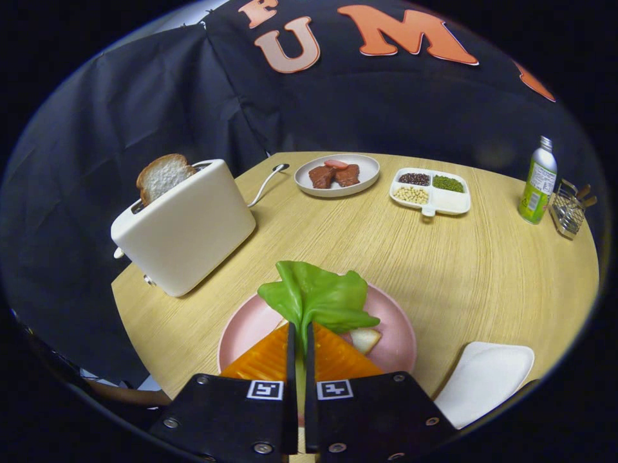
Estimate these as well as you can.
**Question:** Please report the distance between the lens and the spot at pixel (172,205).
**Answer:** It's roughly 23.8 centimetres from the lens.

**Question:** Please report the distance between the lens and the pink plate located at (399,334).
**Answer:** It's roughly 16.6 centimetres from the lens.

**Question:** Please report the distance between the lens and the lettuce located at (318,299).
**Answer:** It's roughly 15.0 centimetres from the lens.

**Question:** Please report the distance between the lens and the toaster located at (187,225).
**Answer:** It's roughly 26.5 centimetres from the lens.

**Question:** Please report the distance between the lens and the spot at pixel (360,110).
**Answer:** It's roughly 60.4 centimetres from the lens.

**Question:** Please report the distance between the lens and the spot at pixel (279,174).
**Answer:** It's roughly 60.6 centimetres from the lens.

